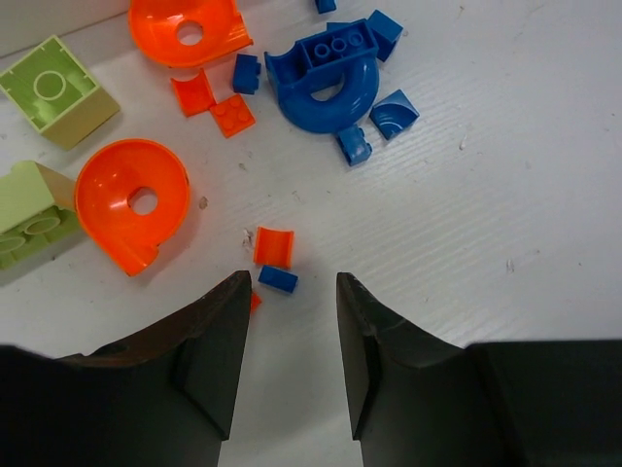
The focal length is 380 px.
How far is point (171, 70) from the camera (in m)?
0.18
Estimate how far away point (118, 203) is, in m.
0.16
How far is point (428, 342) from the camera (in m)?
0.08
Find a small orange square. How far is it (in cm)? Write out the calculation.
Pixel: (231, 114)
Edges: (224, 100), (241, 131)
Apparent size = sqrt((241 - 224)^2 + (131 - 100)^2) = 35 px
Physical size: about 1.7 cm
Depth = focal length * physical size / apparent size = 380 * 1.7 / 35 = 18.5 cm
